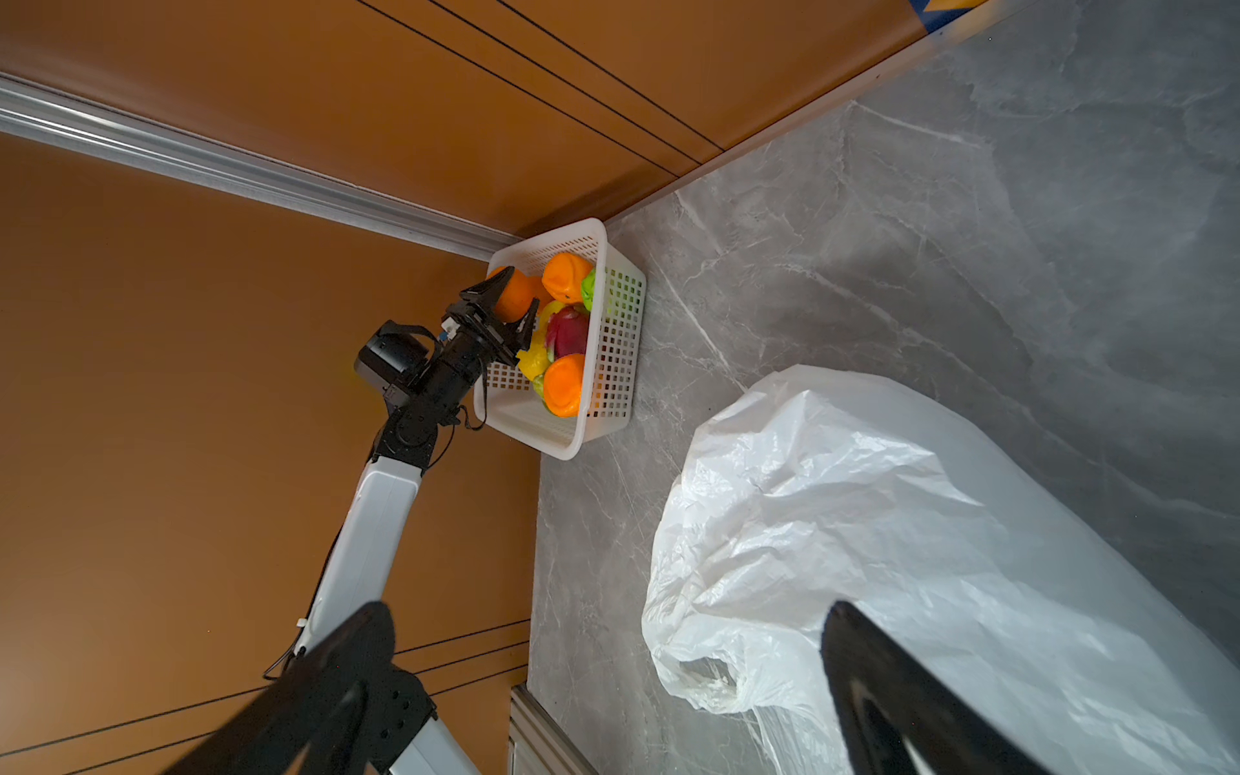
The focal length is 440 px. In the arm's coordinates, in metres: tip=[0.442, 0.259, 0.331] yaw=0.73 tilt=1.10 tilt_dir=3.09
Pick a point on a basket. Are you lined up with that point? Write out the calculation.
Basket: at (617, 349)
Where the gripper would land if lowered straight down: (913, 546)
Error right in the picture ≈ -0.317 m
Error up in the picture ≈ 0.169 m
Picture right, in the arm's axes = (cos(yaw), sin(yaw)) = (cos(0.73), sin(0.73)) = (0.745, 0.667)
Picture up, in the arm's axes = (-sin(yaw), cos(yaw)) = (-0.667, 0.745)
Move = error right × picture right + error up × picture up = -0.317 × (0.745, 0.667) + 0.169 × (-0.667, 0.745) = (-0.349, -0.086) m
New position = tip + move = (0.442, 0.259) + (-0.349, -0.086) = (0.093, 0.173) m
Distance to move = √((-0.349)² + (-0.086)²) = 0.359 m
Lined up (within 0.02 m)? 0.359 ≥ 0.02, so no
